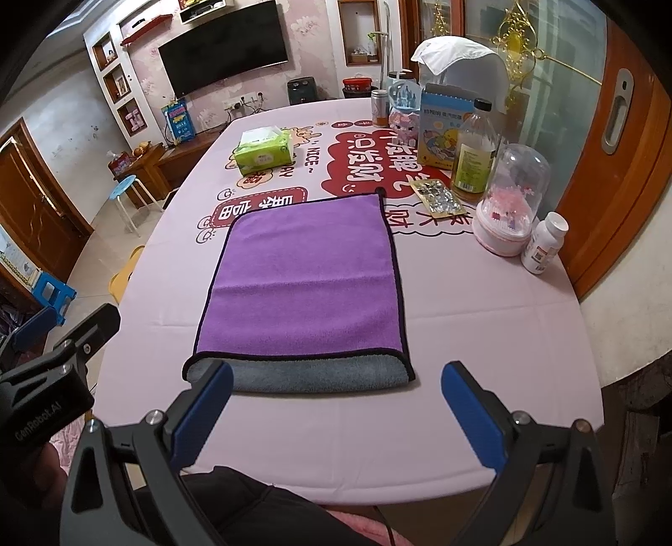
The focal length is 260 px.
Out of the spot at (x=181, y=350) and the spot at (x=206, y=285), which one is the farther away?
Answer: The spot at (x=206, y=285).
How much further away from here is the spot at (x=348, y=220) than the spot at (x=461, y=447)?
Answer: 197 millimetres.
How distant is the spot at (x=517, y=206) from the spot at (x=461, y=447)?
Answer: 349 millimetres.
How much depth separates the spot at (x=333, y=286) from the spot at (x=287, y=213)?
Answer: 97 millimetres.
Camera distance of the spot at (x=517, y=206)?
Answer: 311 millimetres.
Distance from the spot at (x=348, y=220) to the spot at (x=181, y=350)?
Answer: 346 millimetres.
